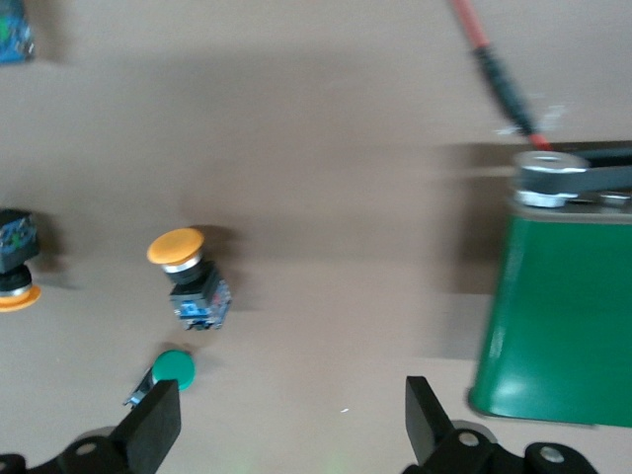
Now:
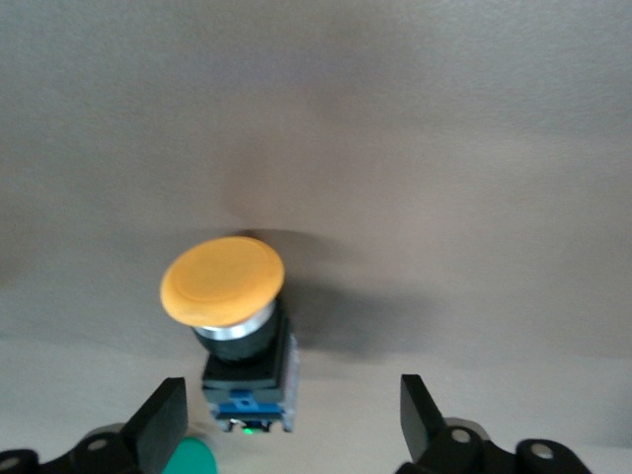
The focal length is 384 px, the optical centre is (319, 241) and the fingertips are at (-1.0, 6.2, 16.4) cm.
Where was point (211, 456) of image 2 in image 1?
[192, 363]
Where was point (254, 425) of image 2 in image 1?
[198, 322]
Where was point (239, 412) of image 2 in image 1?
[191, 315]
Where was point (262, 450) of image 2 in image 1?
[224, 362]
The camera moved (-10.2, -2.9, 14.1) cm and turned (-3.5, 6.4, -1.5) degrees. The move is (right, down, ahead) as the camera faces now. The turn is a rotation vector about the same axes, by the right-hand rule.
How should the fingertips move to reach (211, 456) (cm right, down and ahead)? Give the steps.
In image 1: (192, 363)
Lens distortion: small
Without the rotation = (192, 363) rotated by (3.5, -6.4, 1.5) degrees = (142, 338)
Disparity in y = 338 - 456 = -118 px
Pixels from centre = 338 - 241 = 97 px
Depth = (focal length * move down - pixels from centre * move ahead) / disparity = (384 * (-2.9) - 97 * 14.1) / (-118) = (-1113.6 - 1367.7) / (-118) = -2481.3 / (-118) = 21.0 cm
Right of the camera = (x - centre x) * depth / focal length = (211 - 319) * 21.0 / 384 = -5.9 cm
Down from the camera = (y - centre y) * depth / focal length = (456 - 241) * 21.0 / 384 = 11.8 cm
Offset = (right, down, depth) - fingertips = (-5.9, 11.8, 21.0) - (-1.0, 6.2, 16.4) = (-4.9, 5.6, 4.6) cm
If I closed now, would that point be between the fingertips? no
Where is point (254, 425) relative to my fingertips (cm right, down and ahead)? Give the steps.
In image 1: (198, 322)
Lens distortion: small
Without the rotation = (198, 322) rotated by (3.5, -6.4, 1.5) degrees = (149, 297)
Disparity in y = 297 - 425 = -128 px
Pixels from centre = 297 - 241 = 56 px
Depth = (focal length * move down - pixels from centre * move ahead) / disparity = (384 * (-2.9) - 56 * 14.1) / (-128) = (-1113.6 - 789.6) / (-128) = -1903.2 / (-128) = 14.9 cm
Right of the camera = (x - centre x) * depth / focal length = (254 - 319) * 14.9 / 384 = -2.5 cm
Down from the camera = (y - centre y) * depth / focal length = (425 - 241) * 14.9 / 384 = 7.1 cm
Offset = (right, down, depth) - fingertips = (-2.5, 7.1, 14.9) - (-1.0, 6.2, 16.4) = (-1.5, 0.9, -1.5) cm
If I closed now, would that point be between the fingertips? yes
